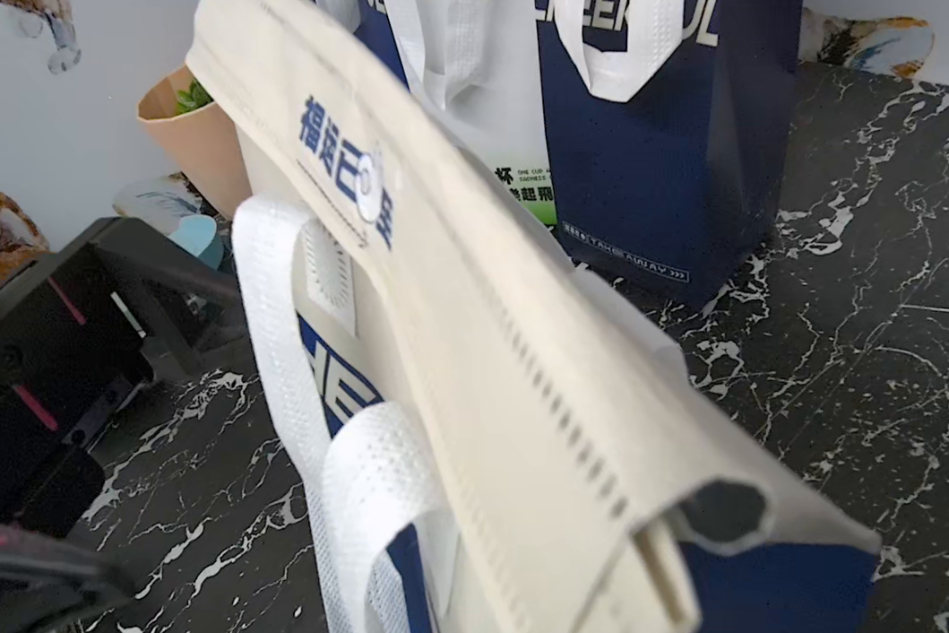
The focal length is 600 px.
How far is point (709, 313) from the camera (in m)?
0.40
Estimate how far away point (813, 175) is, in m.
0.45
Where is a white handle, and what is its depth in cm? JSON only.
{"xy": [611, 73], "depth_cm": 30.1}
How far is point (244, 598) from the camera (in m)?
0.35
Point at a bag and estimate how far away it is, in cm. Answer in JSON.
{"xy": [665, 91], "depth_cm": 30.6}
